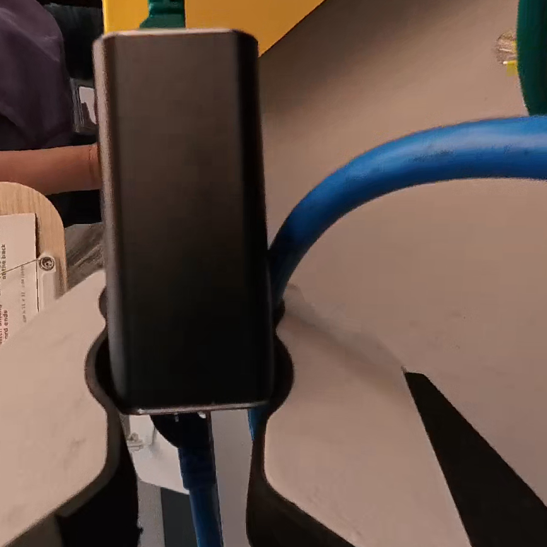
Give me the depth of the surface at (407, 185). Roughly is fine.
0.07 m
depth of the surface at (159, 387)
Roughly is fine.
0.08 m
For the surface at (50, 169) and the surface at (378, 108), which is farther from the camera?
the surface at (50, 169)
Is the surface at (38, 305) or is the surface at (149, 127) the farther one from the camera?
the surface at (38, 305)
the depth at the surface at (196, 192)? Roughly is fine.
0.08 m
